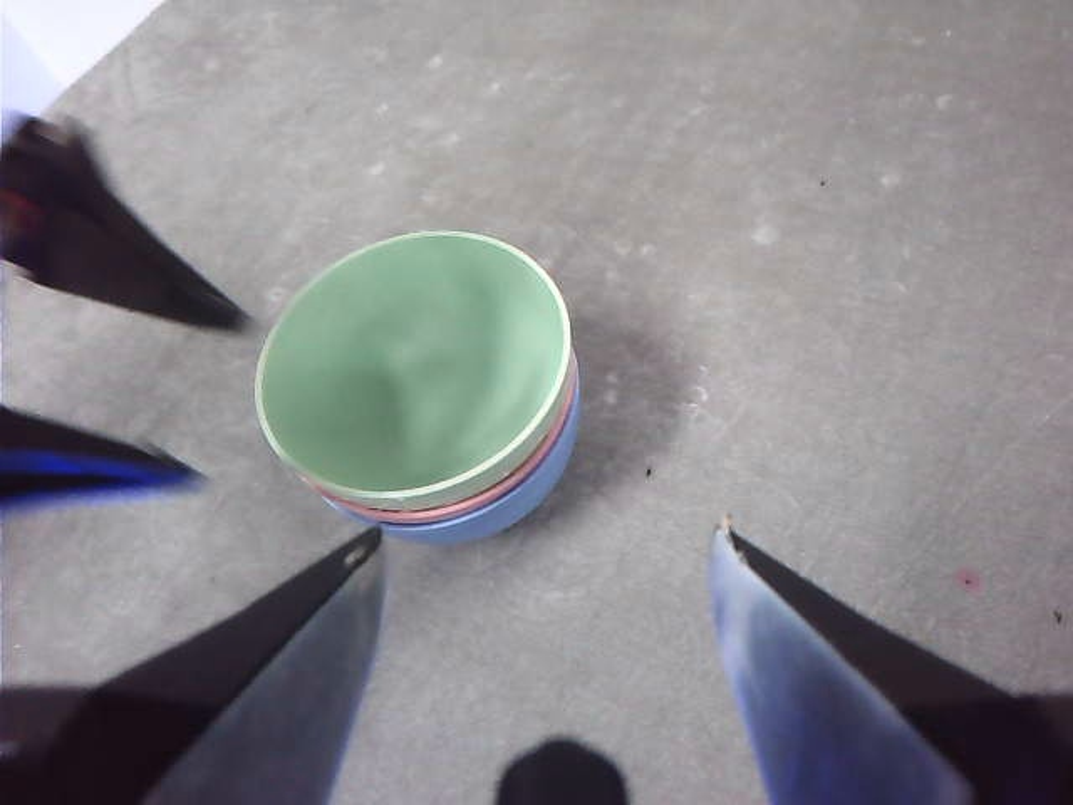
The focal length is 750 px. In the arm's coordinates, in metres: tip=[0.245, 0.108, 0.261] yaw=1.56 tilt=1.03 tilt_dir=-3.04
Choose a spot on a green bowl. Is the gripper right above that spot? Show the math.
Green bowl: pixel (411, 369)
Going straight down, the gripper lands at: (645, 804)
Gap right in the picture ≈ -0.119 m
Gap up in the picture ≈ 0.223 m
Picture right, in the arm's axes = (cos(yaw), sin(yaw)) = (cos(1.56), sin(1.56)) = (0.011, 1.000)
Picture up, in the arm's axes = (-sin(yaw), cos(yaw)) = (-1.000, 0.011)
Move = gap right · picture right + gap up · picture up = -0.119 · (0.011, 1.000) + 0.223 · (-1.000, 0.011) = (-0.224, -0.117) m
New position = tip + move = (0.245, 0.108) + (-0.224, -0.117) = (0.021, -0.009) m
Length of the move = √((-0.224)² + (-0.117)²) = 0.253 m
Lined up (within 0.02 m)? 0.253 ≥ 0.02, so no
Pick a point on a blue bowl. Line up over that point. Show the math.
Blue bowl: pixel (493, 519)
Going straight down, the gripper lands at: (645, 804)
Gap right in the picture ≈ -0.059 m
Gap up in the picture ≈ 0.110 m
Picture right, in the arm's axes = (cos(yaw), sin(yaw)) = (cos(1.56), sin(1.56)) = (0.011, 1.000)
Picture up, in the arm's axes = (-sin(yaw), cos(yaw)) = (-1.000, 0.011)
Move = gap right · picture right + gap up · picture up = -0.059 · (0.011, 1.000) + 0.110 · (-1.000, 0.011) = (-0.111, -0.058) m
New position = tip + move = (0.245, 0.108) + (-0.111, -0.058) = (0.134, 0.050) m
Length of the move = √((-0.111)² + (-0.058)²) = 0.125 m
Lined up before moving (within 0.02 m)? 0.125 ≥ 0.02, so no
